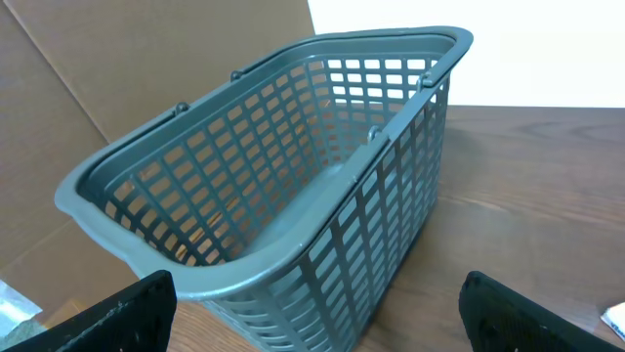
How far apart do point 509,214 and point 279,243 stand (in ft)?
1.46

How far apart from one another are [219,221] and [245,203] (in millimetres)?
56

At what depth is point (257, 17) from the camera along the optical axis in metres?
0.66

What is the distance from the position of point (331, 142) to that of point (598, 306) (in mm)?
460

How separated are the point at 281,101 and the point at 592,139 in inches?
22.17

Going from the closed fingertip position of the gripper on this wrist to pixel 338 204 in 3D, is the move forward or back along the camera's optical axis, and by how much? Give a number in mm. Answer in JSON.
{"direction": "forward", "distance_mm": 98}

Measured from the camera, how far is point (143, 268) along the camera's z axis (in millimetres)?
190

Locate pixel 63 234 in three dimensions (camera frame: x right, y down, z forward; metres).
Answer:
(-0.363, 0.084, 0.456)

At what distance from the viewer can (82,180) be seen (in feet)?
1.06

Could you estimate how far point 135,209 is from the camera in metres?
0.39

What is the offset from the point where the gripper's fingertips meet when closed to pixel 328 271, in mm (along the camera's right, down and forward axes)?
(12, 40, 152)

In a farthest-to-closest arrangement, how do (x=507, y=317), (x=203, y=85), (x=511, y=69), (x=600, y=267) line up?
(x=511, y=69) → (x=203, y=85) → (x=600, y=267) → (x=507, y=317)

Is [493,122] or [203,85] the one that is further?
[493,122]

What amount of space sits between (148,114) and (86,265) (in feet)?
0.84

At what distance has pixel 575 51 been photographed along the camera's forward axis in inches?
23.88

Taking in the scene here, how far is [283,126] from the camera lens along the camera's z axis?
22.68 inches

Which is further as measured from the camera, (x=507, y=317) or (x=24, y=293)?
(x=24, y=293)

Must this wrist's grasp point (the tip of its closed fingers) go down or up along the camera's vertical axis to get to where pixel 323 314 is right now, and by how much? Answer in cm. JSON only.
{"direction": "down", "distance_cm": 8.3}

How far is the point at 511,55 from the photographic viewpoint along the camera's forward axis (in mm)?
659

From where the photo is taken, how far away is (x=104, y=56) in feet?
1.50

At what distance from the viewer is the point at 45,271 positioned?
44.7 centimetres

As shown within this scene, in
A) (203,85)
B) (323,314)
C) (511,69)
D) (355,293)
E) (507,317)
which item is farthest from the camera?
(511,69)

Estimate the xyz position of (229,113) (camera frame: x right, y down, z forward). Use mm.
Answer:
(-129, -95, 487)

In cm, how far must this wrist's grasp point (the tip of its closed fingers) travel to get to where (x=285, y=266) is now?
7.8

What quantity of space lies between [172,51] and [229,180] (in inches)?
9.74

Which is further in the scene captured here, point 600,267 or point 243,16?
point 243,16

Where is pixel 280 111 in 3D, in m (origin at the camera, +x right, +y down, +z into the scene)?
(-0.059, -0.115, 0.571)
